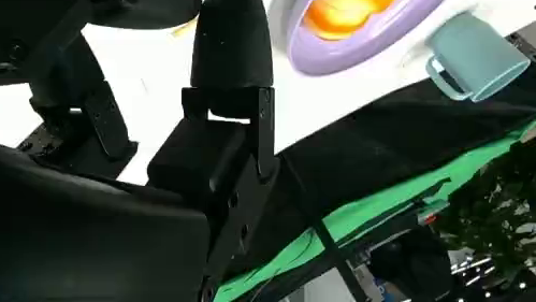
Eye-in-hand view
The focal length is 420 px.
**Question:** Could the gripper sweep through the whole right half of the photo and hit the teal mug at x=476, y=60?
**Answer:** yes

**Question:** Is a left pan the correct fix for the teal mug at x=476, y=60 being off-centre?
**Answer:** no

